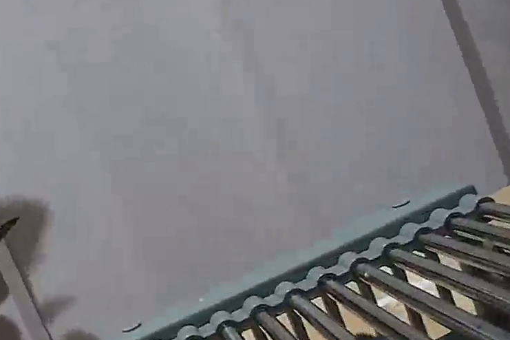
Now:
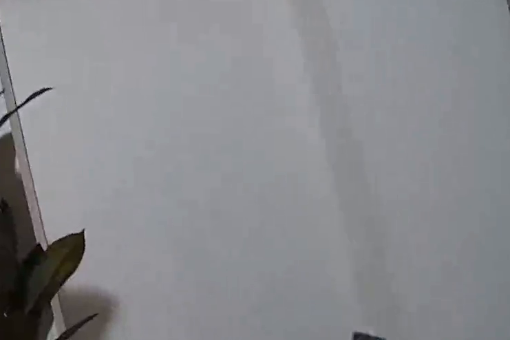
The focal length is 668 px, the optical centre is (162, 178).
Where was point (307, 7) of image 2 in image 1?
out of view
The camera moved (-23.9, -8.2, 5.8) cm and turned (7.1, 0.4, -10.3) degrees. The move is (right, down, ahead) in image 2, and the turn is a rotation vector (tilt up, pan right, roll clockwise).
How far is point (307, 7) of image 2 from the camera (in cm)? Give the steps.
In image 1: out of view, so can't triangulate
Depth ≈ 172.9 cm
